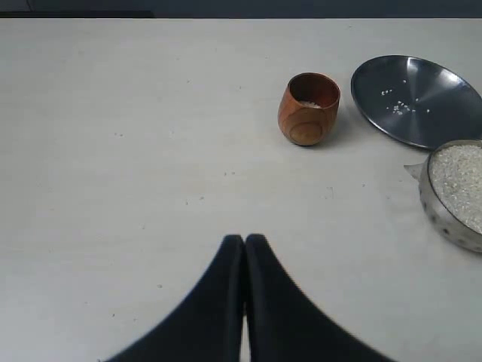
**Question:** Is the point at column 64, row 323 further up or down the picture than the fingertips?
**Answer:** Down.

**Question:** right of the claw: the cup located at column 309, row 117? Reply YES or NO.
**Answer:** YES.

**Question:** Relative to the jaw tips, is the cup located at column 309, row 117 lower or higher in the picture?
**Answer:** Higher.

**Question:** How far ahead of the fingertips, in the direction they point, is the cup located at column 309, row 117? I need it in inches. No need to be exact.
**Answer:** About 13 inches.

